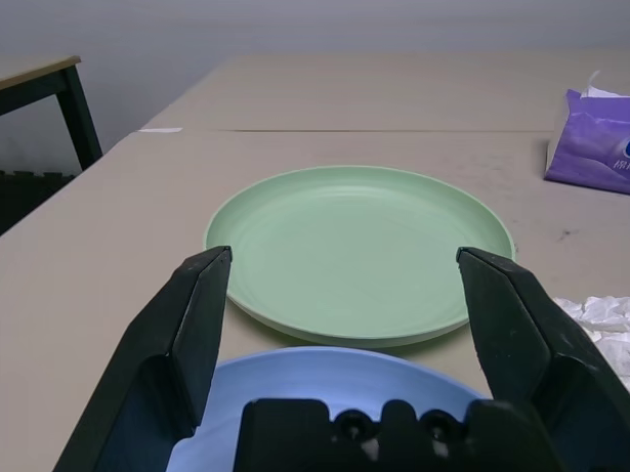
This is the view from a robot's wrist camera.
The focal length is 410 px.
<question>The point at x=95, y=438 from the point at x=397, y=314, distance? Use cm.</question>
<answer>Approx. 16.9 cm</answer>
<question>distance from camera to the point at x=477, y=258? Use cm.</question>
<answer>Approx. 10.9 cm</answer>
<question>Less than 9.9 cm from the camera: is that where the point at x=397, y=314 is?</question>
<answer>No</answer>
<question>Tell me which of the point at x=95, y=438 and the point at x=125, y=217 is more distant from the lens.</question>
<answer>The point at x=125, y=217</answer>
